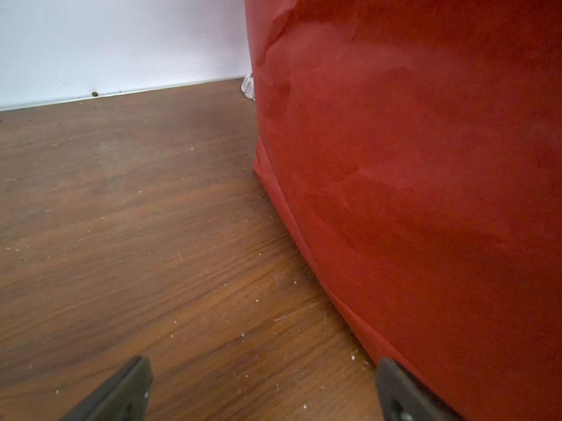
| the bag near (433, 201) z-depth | 9.8 centimetres |
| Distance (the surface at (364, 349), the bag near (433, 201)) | 13.3 centimetres |
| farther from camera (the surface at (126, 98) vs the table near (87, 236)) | the surface at (126, 98) |
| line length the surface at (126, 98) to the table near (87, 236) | 24.3 centimetres |
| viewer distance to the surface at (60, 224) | 20.3 centimetres |
